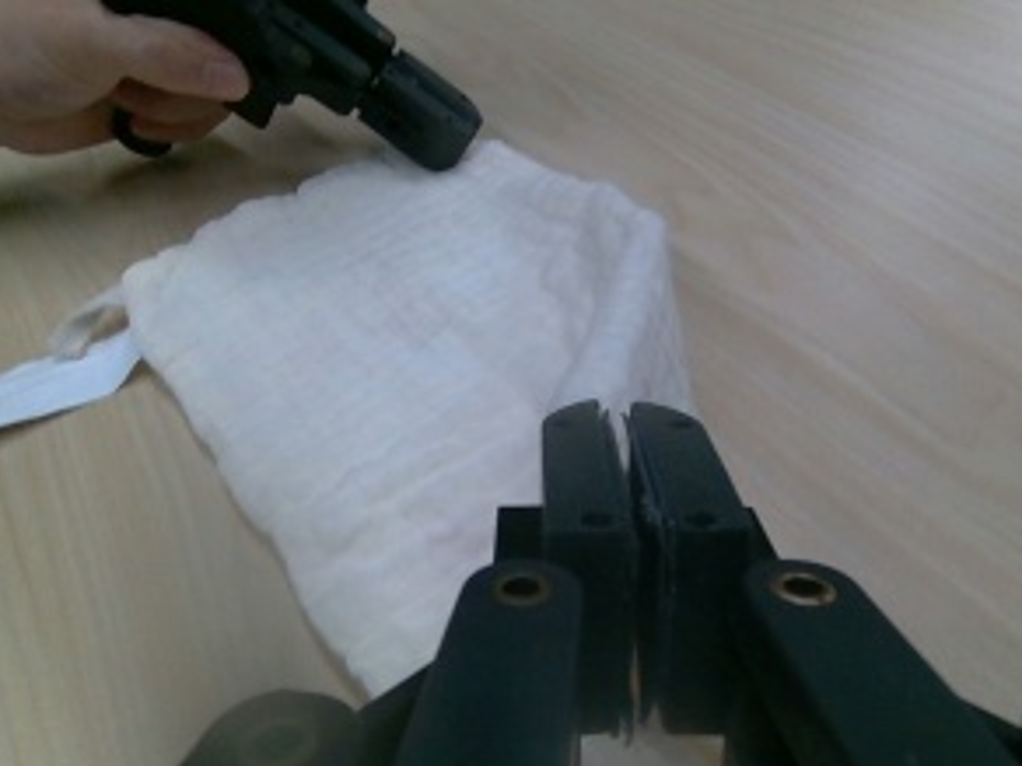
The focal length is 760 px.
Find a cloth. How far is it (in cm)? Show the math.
Location: (386, 351)
Endpoints: (238, 500), (588, 183)
Size in pixels = √((588 − 238)² + (500 − 183)²) = 472 px
Real size ≈ 15.4 cm
Distance from the camera = focal length × real size ÷ size in pixels = 760 × 15.4 ÷ 472 = 24.8 cm
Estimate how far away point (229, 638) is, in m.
0.184
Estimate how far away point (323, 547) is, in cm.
19.6
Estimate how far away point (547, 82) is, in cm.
33.3
